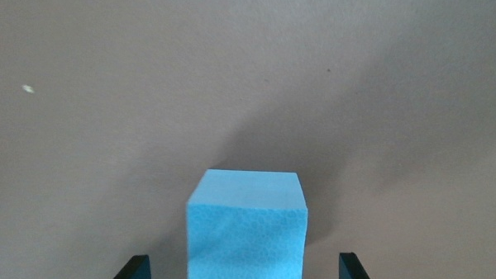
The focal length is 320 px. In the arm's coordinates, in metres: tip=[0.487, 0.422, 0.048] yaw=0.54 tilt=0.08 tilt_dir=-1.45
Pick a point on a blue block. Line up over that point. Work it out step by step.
Blue block: at (247, 245)
Where the gripper would land: (245, 259)
Gap right in the picture ~ 0.003 m
Gap up in the picture ~ 0.020 m
Picture right, in the arm's axes = (cos(yaw), sin(yaw)) = (cos(0.54), sin(0.54)) = (0.858, 0.514)
Picture up, in the arm's axes = (-sin(yaw), cos(yaw)) = (-0.514, 0.858)
Move = gap right * picture right + gap up * picture up = 0.003 * (0.858, 0.514) + 0.020 * (-0.514, 0.858) = (-0.008, 0.019) m
Target = tip + move = (0.487, 0.422) + (-0.008, 0.019) = (0.479, 0.441) m
Distance to move = sqrt((-0.008)**2 + 0.019**2) = 0.021 m
Lined up already (within 0.02 m)? 0.021 >= 0.02, so no
